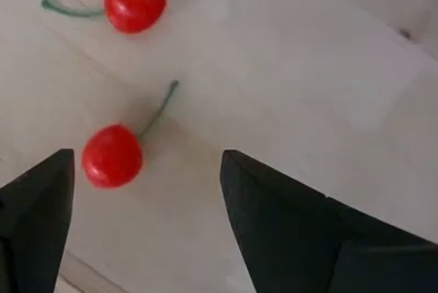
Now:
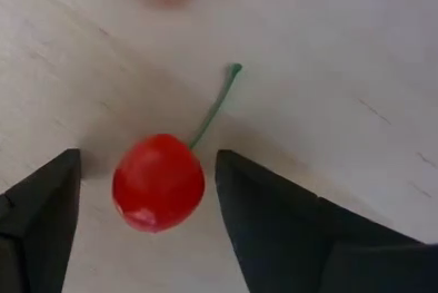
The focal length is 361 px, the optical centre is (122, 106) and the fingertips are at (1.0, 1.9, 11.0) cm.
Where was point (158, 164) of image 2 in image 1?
[111, 144]
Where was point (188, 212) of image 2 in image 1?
[132, 176]
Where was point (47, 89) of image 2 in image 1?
[46, 92]
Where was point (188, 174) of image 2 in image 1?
[133, 151]
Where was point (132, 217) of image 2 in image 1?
[94, 178]
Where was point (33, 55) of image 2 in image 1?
[39, 68]
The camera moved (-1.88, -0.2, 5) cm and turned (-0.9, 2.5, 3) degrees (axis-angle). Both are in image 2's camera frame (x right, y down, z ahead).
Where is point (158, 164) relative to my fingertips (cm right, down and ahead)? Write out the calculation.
Same point in image 1: (111, 144)
Lens distortion: small
Without the rotation = (111, 144) rotated by (0.9, -2.5, -3) degrees = (97, 139)
Shift in x = 97 − 158 = -61 px
Pixels from centre = 97 − 122 = -25 px
Depth = (focal length × move right − pixels from centre × move ahead) ÷ shift = (361 × (-1.88) − (-25) × 5) ÷ (-61) = (-678.68 − (-125)) ÷ (-61) = -553.68 ÷ (-61) = 9.1 cm
Right of the camera = (x − centre x) × depth ÷ focal length = (158 − 122) × 9.1 ÷ 361 = 0.9 cm
Down from the camera = (y − centre y) × depth ÷ focal length = (164 − 106) × 9.1 ÷ 361 = 1.5 cm
Offset = (right, down, depth) − fingertips = (0.9, 1.5, 9.1) − (1.0, 1.9, 11.0) = (-0.1, -0.4, -1.9) cm
Between the fingers? maybe
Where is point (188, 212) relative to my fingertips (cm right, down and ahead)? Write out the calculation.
Same point in image 1: (132, 176)
Lens distortion: small
Without the rotation = (132, 176) rotated by (0.9, -2.5, -3) degrees = (120, 170)
Shift in x = 120 − 188 = -68 px
Pixels from centre = 120 − 122 = -2 px
Depth = (focal length × move right − pixels from centre × move ahead) ÷ shift = (361 × (-1.88) − (-2) × 5) ÷ (-68) = (-678.68 − (-10)) ÷ (-68) = -668.68 ÷ (-68) = 9.8 cm
Right of the camera = (x − centre x) × depth ÷ focal length = (188 − 122) × 9.8 ÷ 361 = 1.8 cm
Down from the camera = (y − centre y) × depth ÷ focal length = (212 − 106) × 9.8 ÷ 361 = 2.9 cm
Offset = (right, down, depth) − fingertips = (1.8, 2.9, 9.8) − (1.0, 1.9, 11.0) = (0.8, 1.0, -1.2) cm
Between the fingers? yes
